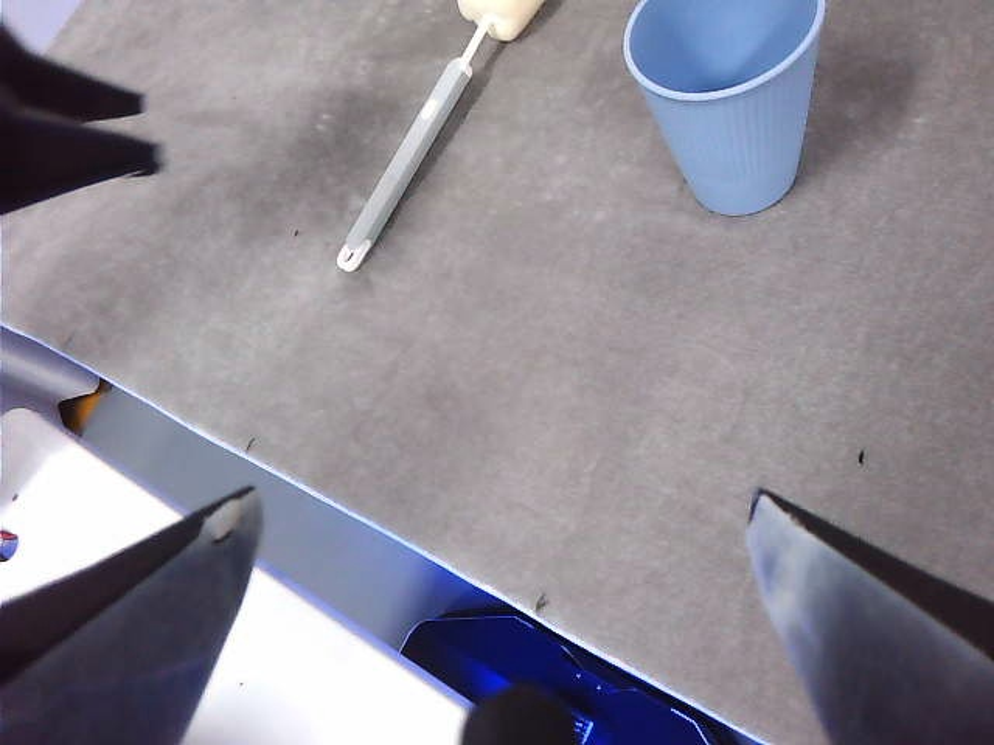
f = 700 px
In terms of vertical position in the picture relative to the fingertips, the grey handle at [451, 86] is further up.
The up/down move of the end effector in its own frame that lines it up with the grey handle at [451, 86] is 8.0cm up.
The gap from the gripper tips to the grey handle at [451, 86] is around 41.4cm.
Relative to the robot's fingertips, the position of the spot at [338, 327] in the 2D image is higher.
